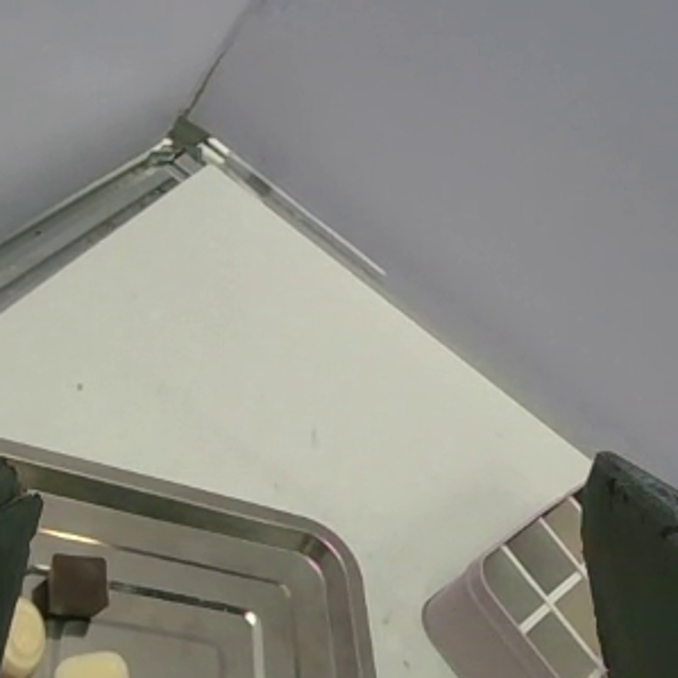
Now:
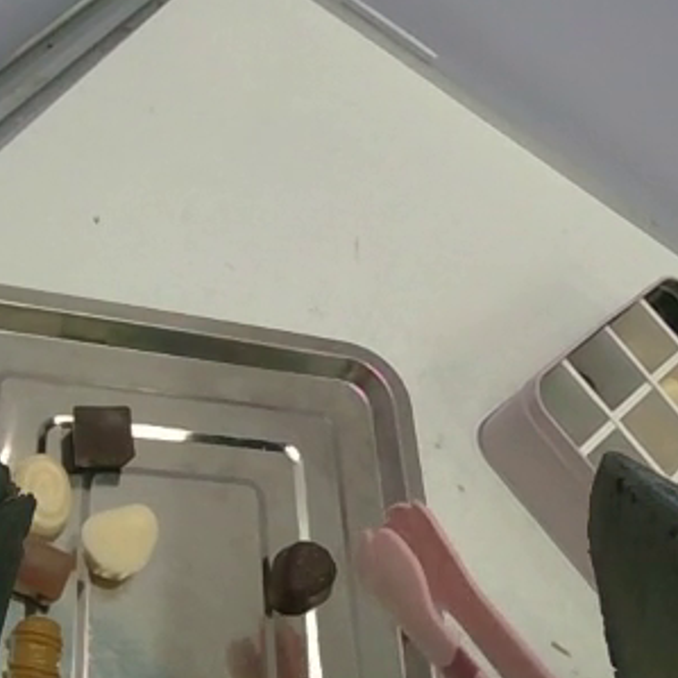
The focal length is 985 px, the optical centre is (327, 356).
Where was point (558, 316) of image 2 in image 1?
[494, 511]
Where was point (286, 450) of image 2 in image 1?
[246, 614]
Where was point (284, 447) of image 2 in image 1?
[244, 612]
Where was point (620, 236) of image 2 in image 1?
[549, 446]
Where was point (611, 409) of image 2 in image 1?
[545, 593]
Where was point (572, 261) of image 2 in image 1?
[504, 462]
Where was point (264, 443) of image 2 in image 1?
[225, 606]
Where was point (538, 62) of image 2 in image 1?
[475, 284]
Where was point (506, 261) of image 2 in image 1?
[446, 457]
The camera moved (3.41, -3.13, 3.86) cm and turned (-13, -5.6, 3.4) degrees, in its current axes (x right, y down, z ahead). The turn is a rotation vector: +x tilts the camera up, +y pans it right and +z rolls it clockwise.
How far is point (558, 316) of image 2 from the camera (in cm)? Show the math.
Same point in image 1: (494, 511)
Lens distortion: small
Without the rotation = (494, 511) rotated by (13, 5.6, -3.4) degrees = (596, 274)
Parallax in y = 274 − 316 = -42 px
Pixels from centre = 274 − 356 = -82 px
Depth = (focal length × move down − pixels from centre × move ahead) ÷ parallax = (985 × (-3.13) − (-82) × 3.86) ÷ (-42) = (-3083.05 − (-316.52)) ÷ (-42) = -2766.53 ÷ (-42) = 65.9 cm
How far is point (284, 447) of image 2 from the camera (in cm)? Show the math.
Same point in image 1: (244, 612)
Lens distortion: small
Without the rotation = (244, 612) rotated by (13, 5.6, -3.4) degrees = (350, 384)
Parallax in x = 350 − 284 = 66 px
Pixels from centre = 350 − 327 = 23 px
Depth = (focal length × move right − pixels from centre × move ahead) ÷ parallax = (985 × 3.41 − 23 × 3.86) ÷ 66 = (3358.85 − 88.78) ÷ 66 = 3270.07 ÷ 66 = 49.5 cm
